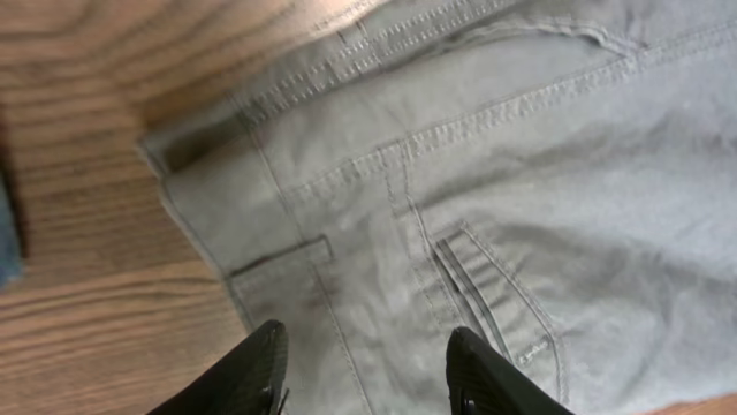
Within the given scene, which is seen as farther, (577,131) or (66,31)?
(577,131)

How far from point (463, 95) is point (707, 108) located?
140mm

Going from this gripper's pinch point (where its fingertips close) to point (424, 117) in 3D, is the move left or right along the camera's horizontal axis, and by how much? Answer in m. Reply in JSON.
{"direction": "right", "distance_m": 0.024}

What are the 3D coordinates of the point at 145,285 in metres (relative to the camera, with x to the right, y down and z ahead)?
(-0.102, 0.035, 0.169)

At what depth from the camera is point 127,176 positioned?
0.153 meters

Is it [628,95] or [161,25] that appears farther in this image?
[628,95]

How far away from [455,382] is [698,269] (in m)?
0.227

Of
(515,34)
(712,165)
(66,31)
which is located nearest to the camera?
(66,31)

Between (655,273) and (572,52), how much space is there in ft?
0.465

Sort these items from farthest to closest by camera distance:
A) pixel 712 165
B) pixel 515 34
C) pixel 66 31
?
pixel 712 165
pixel 515 34
pixel 66 31

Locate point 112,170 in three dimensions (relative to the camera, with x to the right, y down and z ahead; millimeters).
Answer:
(-105, -16, 151)

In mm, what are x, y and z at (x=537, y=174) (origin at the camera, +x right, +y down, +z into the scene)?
(82, -17, 183)

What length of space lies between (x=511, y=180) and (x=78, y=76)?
18.6 cm

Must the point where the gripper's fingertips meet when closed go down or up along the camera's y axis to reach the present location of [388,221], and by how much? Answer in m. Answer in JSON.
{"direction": "up", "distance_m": 0.028}

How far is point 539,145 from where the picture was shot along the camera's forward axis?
0.584 ft

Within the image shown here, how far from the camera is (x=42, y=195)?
0.487 feet

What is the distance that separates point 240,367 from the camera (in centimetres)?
6.8

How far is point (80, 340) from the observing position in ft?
0.559

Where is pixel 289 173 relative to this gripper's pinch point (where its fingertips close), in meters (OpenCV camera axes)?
(-0.030, -0.047, 0.051)

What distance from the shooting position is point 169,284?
0.171 meters

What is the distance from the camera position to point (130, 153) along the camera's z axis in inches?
5.93

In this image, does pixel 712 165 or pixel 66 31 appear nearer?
pixel 66 31

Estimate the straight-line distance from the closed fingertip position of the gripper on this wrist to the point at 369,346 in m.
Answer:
0.097

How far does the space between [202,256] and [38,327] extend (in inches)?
3.30

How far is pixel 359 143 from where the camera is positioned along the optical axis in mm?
153

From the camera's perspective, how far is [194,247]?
168 mm

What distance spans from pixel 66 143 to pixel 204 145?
0.052 meters
